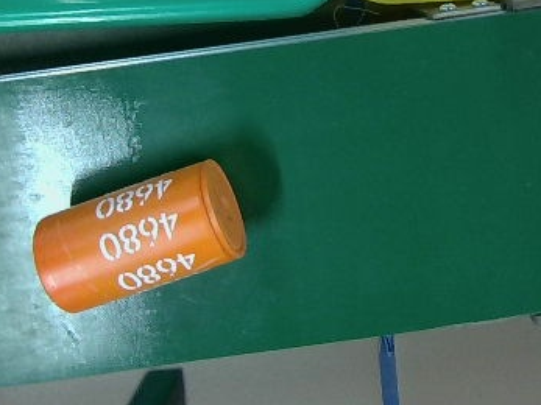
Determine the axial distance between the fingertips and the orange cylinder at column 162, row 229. approx. 14.6 cm
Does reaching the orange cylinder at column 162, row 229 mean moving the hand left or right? left
